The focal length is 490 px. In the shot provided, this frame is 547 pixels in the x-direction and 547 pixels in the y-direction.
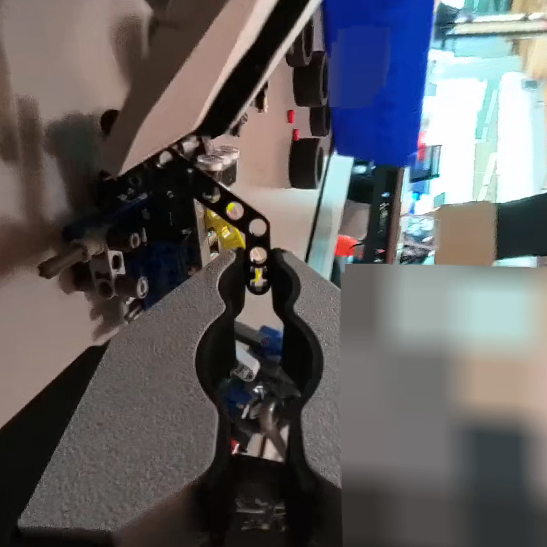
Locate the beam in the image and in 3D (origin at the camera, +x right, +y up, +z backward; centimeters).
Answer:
(231, 212), at (-1.3, 1.7, -14.2)

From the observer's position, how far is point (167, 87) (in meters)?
0.117

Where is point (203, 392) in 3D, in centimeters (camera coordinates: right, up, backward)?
(-1.2, -2.0, -8.3)

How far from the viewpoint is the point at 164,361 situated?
89 mm

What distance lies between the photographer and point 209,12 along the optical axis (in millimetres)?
108

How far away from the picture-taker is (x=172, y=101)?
121 mm

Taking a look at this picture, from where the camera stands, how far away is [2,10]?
0.126 m

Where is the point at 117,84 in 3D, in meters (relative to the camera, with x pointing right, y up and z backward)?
(-0.056, 0.067, -0.177)

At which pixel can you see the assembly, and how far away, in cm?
(142, 244), 16.4 cm

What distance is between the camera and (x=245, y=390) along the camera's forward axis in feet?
0.913

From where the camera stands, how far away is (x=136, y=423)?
0.077 m

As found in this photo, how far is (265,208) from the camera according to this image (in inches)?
14.69
